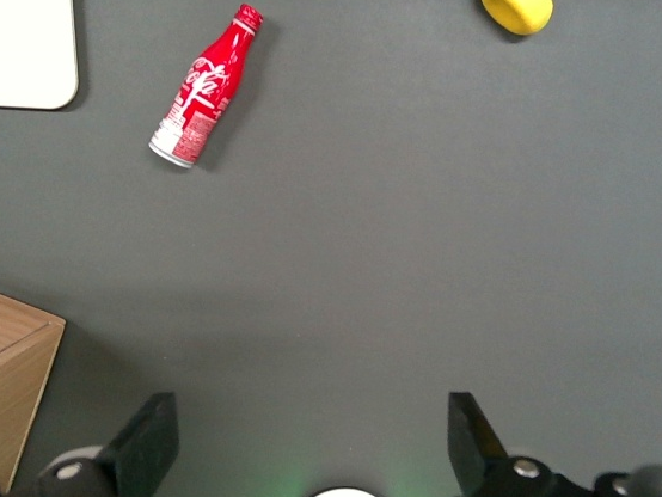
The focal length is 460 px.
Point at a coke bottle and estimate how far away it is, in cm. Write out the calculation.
Pixel: (206, 89)
Opposite edges: (168, 160), (252, 9)
Size in pixels = √((252 - 168)² + (160 - 9)²) = 173 px
Physical size ≈ 18.7 cm
Depth = focal length × physical size / size in pixels = 460 × 18.7 / 173 = 49.7 cm
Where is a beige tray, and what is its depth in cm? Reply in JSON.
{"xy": [8, 29], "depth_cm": 51.6}
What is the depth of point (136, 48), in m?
0.525
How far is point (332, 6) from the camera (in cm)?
52.1
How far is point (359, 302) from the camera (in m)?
0.595
